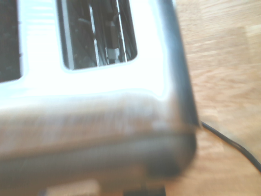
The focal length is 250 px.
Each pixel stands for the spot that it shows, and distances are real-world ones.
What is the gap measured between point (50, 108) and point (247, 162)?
23.1cm

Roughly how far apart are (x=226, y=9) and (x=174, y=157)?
0.250m

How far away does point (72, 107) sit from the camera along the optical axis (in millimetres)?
115

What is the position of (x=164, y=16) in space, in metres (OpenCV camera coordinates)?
(0.017, -0.040, 0.128)

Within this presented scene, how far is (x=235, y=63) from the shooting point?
29.1cm

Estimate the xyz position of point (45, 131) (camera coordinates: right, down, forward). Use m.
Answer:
(-0.039, 0.016, 0.115)

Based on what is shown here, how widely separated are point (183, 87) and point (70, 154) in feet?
0.205

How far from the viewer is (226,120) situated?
0.278 metres

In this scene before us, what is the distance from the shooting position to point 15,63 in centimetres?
19.3

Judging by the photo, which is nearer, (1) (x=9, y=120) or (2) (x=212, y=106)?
(1) (x=9, y=120)

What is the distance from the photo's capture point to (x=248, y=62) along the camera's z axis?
29.0 centimetres

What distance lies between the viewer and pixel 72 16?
0.151m

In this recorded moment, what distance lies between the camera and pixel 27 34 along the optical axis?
0.124 meters

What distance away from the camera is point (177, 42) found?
0.127 m

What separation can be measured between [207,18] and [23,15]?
23.9cm

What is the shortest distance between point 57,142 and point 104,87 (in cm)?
3.3

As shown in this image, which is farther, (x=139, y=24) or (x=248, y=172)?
(x=248, y=172)

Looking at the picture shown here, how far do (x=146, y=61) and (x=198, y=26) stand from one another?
0.211 meters

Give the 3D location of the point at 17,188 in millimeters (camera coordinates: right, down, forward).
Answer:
(-55, 45, 121)

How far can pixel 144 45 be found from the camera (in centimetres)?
12.1

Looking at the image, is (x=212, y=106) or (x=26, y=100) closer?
(x=26, y=100)
